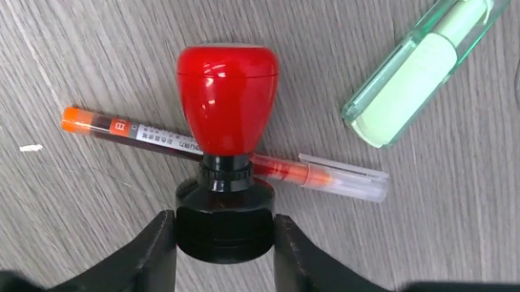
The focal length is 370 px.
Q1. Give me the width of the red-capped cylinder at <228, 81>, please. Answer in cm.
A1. 3.3 cm

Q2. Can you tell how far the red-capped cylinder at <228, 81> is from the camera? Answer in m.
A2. 0.121 m

